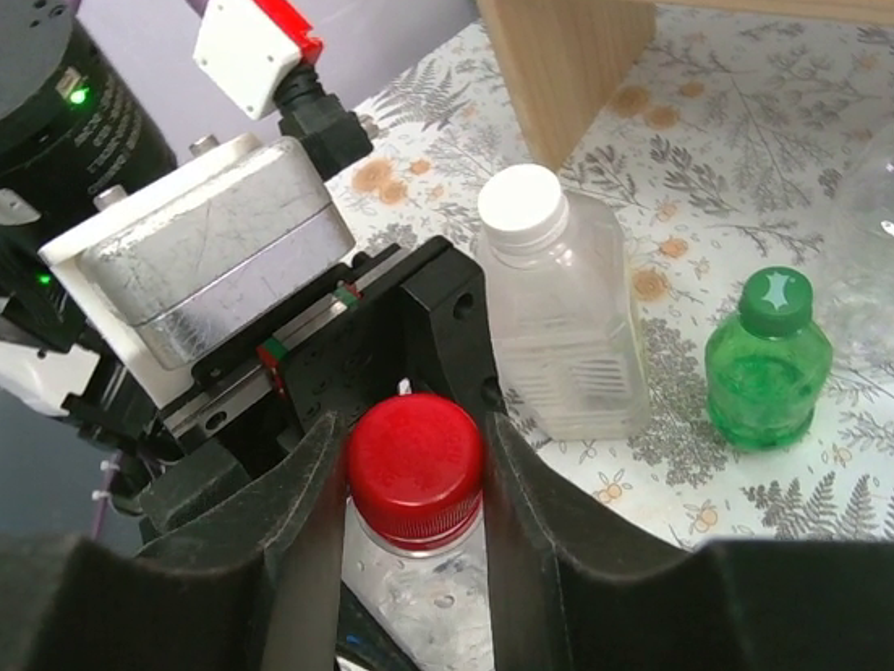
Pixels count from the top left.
### Which way would you flick the white cap at pixel x=523, y=208, left or right from the camera's view, to shrink its gap to the green cap at pixel x=774, y=307?
right

### From the camera's view, which of the two is not the rightmost: the white cap at pixel x=523, y=208 or the green cap at pixel x=774, y=307?
the white cap

### To push the small green bottle at pixel x=768, y=355 off the nearer of the photo's left and right edges, which side of it do I poke, left or right?
left

### A speaker who always confuses left and right asks for 'the left one' of the opaque white bottle at pixel x=551, y=245 and the small green bottle at pixel x=768, y=355 in this picture. Which do they actually want, the small green bottle at pixel x=768, y=355 or the opaque white bottle at pixel x=551, y=245?
the small green bottle

